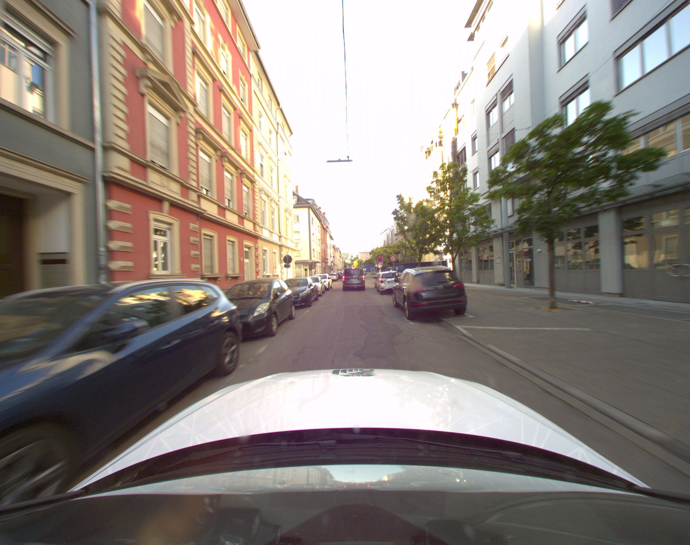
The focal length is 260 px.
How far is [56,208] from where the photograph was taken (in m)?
6.15

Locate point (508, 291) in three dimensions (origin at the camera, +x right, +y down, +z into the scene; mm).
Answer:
(8454, 1073, 13786)

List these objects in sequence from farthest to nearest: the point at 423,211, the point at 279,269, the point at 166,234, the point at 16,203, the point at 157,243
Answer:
the point at 279,269
the point at 423,211
the point at 166,234
the point at 157,243
the point at 16,203

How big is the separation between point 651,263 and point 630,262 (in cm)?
67

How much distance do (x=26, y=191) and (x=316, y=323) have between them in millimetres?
7403

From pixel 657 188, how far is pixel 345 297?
505 inches

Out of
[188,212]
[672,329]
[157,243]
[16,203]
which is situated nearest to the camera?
[672,329]

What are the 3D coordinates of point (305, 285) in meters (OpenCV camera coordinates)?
(-2.23, 0.72, 13.07)

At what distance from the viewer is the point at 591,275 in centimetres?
1118

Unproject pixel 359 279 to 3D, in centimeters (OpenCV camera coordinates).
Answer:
(77, 68, 2055)

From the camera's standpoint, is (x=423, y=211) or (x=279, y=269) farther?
(x=279, y=269)

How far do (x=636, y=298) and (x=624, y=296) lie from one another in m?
0.52

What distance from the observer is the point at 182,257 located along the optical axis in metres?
9.72

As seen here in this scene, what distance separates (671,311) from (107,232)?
48.9ft

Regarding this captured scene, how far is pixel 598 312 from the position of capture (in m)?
7.11

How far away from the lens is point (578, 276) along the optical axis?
11.8 meters

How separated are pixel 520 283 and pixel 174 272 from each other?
59.3 ft

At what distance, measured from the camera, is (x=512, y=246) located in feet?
59.5

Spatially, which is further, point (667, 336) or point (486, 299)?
point (486, 299)

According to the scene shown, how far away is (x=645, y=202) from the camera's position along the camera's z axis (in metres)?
9.01

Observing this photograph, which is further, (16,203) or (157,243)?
(157,243)

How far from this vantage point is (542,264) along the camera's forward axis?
13.8 metres

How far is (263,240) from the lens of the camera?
63.1 ft
